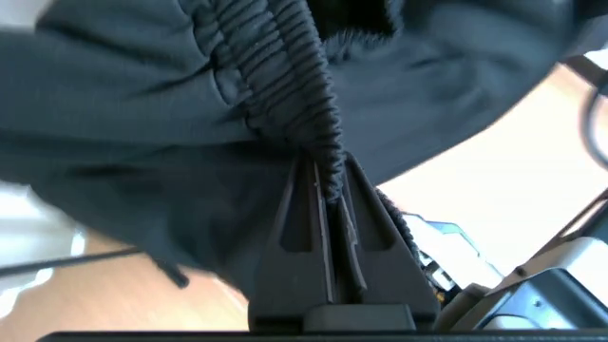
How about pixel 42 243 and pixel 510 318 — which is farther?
pixel 42 243

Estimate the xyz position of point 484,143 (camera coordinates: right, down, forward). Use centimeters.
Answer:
(74.3, -11.9, 124.4)

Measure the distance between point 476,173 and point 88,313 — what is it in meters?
1.633

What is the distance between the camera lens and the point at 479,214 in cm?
119.5

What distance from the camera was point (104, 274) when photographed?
1229 mm

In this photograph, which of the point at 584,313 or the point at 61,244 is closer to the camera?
the point at 584,313

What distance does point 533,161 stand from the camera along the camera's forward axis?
48.14 inches

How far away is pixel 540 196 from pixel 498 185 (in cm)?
16.2

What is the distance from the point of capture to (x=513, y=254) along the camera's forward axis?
3.804ft

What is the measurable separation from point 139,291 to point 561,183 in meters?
1.721

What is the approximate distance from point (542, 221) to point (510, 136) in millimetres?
355

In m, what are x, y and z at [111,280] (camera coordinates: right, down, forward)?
(-0.758, 0.431, 1.221)

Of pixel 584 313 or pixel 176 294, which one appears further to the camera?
pixel 176 294

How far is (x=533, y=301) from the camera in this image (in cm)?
35.4

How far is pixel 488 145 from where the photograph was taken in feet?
4.076

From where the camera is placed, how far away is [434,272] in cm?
99.1

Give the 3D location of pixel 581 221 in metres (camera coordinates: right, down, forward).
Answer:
(0.339, 0.059, 0.368)

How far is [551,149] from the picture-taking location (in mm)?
1227

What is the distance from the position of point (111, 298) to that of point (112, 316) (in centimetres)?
6.8

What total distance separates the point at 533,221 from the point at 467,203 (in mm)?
254

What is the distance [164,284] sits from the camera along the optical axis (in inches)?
47.46
